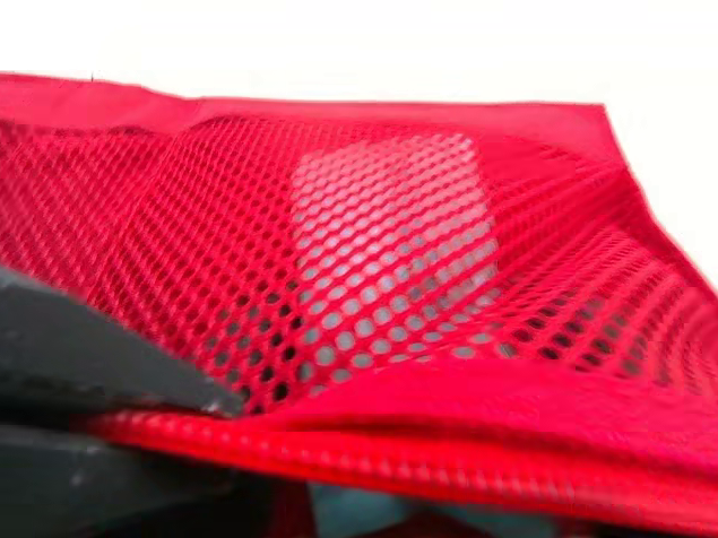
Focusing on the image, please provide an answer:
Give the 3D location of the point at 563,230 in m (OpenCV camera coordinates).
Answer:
(0.064, -0.012, 0.136)

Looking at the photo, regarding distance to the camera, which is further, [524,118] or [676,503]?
[524,118]

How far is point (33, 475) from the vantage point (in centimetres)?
4.4

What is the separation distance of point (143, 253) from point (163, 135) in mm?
57

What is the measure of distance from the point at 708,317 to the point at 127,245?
17.5 cm

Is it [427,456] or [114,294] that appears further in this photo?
[114,294]

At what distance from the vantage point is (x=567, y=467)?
0.062 meters

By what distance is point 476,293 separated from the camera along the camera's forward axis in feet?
0.386

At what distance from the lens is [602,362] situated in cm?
9.1

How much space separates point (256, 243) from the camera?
0.131 m

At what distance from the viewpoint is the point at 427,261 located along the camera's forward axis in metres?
0.122

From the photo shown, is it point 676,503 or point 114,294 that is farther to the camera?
point 114,294

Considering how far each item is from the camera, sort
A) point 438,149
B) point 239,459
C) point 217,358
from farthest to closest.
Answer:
point 438,149 → point 217,358 → point 239,459

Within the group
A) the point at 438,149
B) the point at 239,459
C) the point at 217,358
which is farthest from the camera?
the point at 438,149

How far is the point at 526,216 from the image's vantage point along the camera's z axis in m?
0.135

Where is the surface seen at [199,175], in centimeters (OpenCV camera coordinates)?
(-5.6, -3.3, 15.4)

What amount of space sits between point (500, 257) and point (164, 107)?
141mm

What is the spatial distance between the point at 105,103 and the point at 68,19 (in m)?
0.054

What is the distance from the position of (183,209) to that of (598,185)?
141 mm

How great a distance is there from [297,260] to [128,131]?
0.325 ft

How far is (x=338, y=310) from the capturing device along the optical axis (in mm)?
112

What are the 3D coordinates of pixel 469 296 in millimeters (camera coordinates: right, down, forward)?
(29, 7, 117)

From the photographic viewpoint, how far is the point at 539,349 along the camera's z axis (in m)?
0.088
